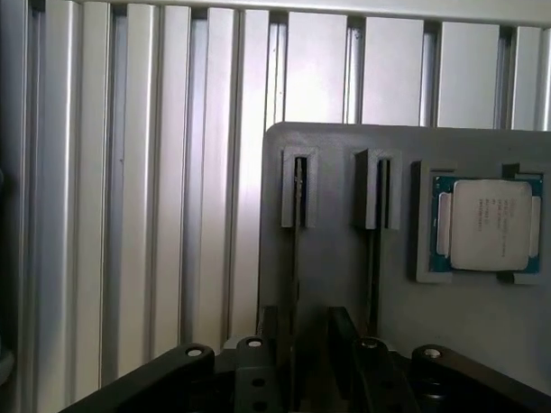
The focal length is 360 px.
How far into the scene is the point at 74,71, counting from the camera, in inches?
Roughly 7.1 inches.
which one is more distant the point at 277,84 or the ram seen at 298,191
the point at 277,84
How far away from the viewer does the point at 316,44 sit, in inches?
The point at 316,44 sits about 7.2 inches away.
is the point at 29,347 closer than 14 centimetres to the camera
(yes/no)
no
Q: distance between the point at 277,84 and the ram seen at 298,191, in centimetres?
Just about 6.6 centimetres.
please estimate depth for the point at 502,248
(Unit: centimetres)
Somewhere near 16.3 centimetres.
